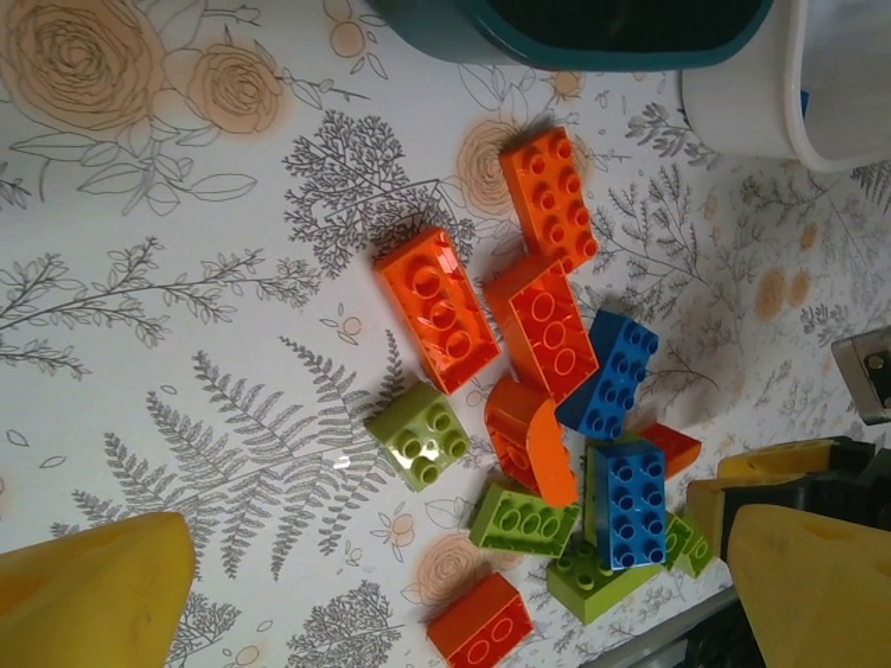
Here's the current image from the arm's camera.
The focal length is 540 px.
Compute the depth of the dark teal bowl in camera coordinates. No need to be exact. approx. 0.23 meters
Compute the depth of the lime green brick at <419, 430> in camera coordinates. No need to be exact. approx. 0.22 meters
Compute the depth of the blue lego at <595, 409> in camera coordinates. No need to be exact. approx. 0.28 meters
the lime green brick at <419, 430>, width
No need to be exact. approx. 0.03 meters
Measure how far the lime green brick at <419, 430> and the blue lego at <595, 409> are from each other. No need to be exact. approx. 0.10 meters
